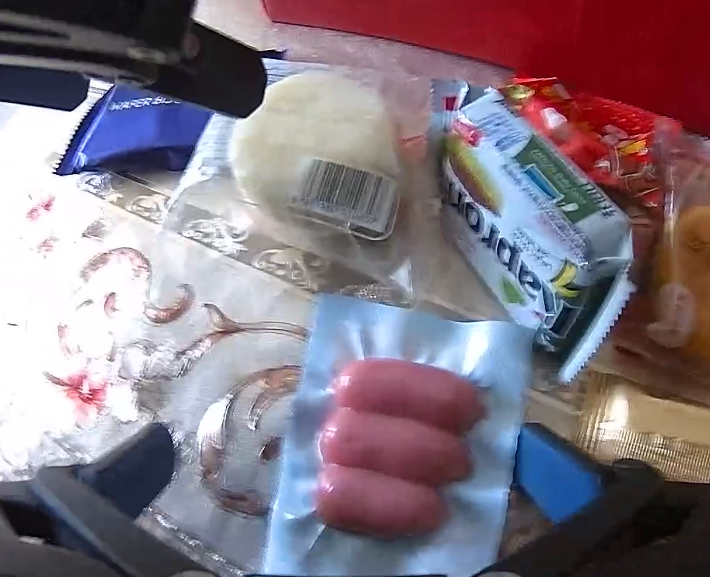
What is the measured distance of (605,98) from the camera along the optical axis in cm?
20.5

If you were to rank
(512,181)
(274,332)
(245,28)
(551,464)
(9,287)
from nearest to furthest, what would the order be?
(551,464)
(512,181)
(274,332)
(9,287)
(245,28)

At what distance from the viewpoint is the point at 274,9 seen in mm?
256

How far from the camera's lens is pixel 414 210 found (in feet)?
0.549

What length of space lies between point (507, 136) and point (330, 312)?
0.257 feet

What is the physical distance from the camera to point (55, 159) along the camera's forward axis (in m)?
0.239

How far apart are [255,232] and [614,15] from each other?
0.549ft

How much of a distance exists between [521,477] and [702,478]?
6.3 cm

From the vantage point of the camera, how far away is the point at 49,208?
22.3 centimetres

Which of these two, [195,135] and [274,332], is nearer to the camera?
[274,332]

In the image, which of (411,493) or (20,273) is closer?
(411,493)

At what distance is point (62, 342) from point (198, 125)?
0.354 ft

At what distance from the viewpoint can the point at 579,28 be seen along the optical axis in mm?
182

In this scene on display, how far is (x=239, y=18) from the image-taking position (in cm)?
27.4

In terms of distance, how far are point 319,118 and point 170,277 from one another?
83mm

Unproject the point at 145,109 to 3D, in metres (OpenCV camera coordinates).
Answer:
(-0.097, -0.084, 0.222)

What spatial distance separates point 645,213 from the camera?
0.463 ft

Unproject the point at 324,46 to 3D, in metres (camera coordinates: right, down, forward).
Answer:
(-0.015, -0.124, 0.248)

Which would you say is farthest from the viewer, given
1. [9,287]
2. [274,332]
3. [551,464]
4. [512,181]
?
[9,287]

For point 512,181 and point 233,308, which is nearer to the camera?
point 512,181

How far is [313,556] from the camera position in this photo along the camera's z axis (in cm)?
13.0

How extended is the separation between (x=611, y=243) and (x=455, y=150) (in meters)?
0.055

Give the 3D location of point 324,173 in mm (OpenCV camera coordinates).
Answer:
(-9, -35, 156)
